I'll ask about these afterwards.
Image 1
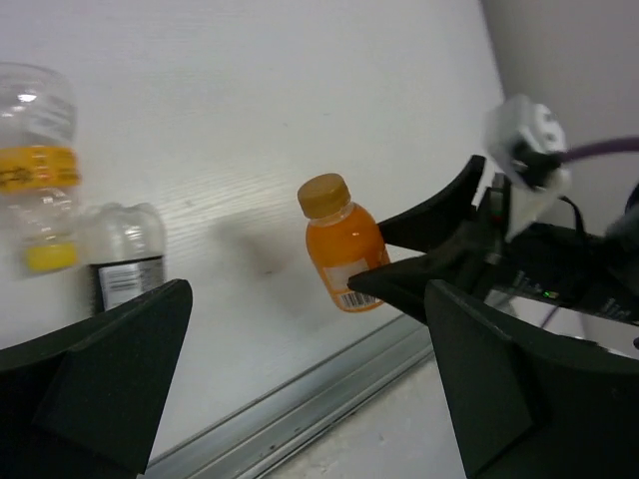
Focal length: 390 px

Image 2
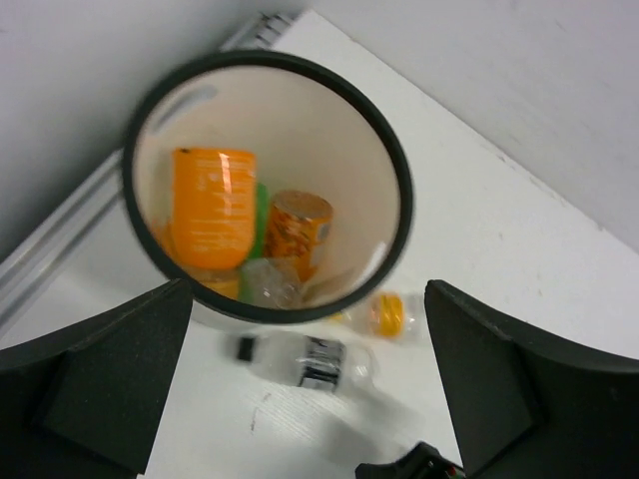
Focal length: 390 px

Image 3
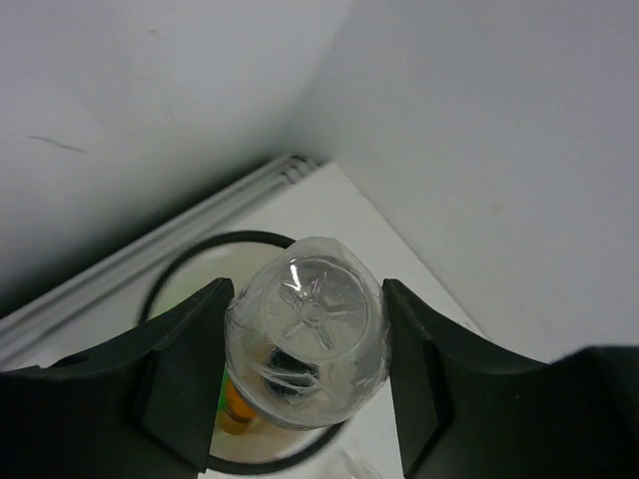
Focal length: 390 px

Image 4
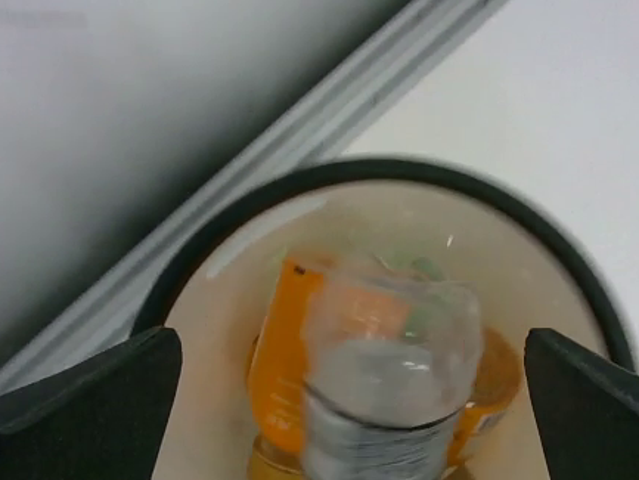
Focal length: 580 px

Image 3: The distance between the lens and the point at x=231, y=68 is 491 mm.
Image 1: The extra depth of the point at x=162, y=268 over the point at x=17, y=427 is 249 mm.
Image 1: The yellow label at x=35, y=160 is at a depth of 269 mm.
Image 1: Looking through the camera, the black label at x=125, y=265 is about 291 mm away.
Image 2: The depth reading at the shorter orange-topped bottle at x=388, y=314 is 514 mm.
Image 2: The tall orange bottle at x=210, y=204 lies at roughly 274 mm from the camera.
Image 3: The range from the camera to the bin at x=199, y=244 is 332 mm.
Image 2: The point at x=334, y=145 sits 341 mm from the camera.
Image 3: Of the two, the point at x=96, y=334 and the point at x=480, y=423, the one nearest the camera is the point at x=480, y=423.
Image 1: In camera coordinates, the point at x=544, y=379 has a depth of 70 mm.
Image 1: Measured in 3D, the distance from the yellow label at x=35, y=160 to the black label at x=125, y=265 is 93 mm.
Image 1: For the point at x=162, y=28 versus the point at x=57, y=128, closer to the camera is the point at x=57, y=128.
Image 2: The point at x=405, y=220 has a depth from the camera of 276 mm.
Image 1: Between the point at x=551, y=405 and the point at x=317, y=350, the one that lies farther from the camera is the point at x=317, y=350.
